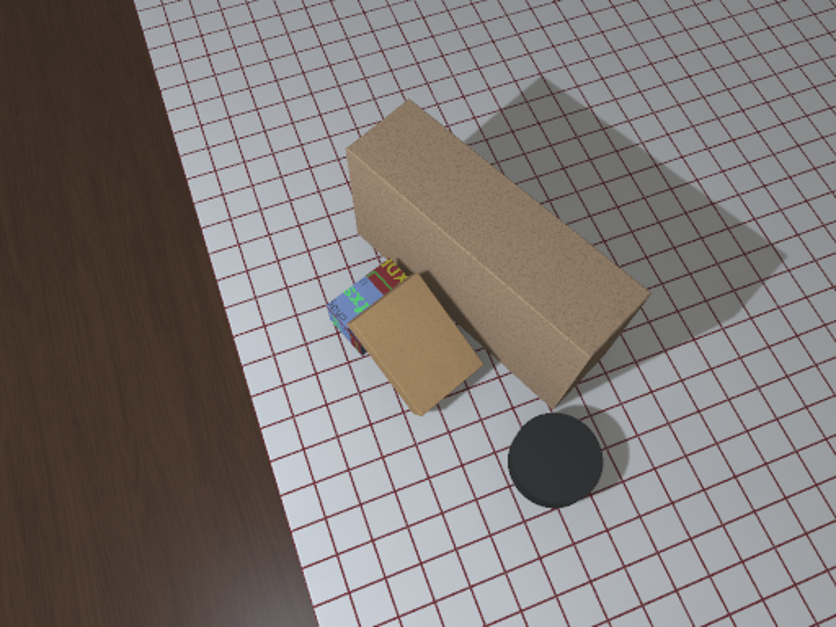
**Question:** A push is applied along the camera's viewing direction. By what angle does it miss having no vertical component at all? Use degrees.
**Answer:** 67

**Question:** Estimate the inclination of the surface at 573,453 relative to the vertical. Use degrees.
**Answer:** 90

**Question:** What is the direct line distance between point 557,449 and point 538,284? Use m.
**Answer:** 0.11

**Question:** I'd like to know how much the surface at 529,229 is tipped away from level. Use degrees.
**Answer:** 0

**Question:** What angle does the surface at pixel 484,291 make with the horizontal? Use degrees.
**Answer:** 90

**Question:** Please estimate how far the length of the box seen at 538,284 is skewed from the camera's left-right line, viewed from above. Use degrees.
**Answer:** 45

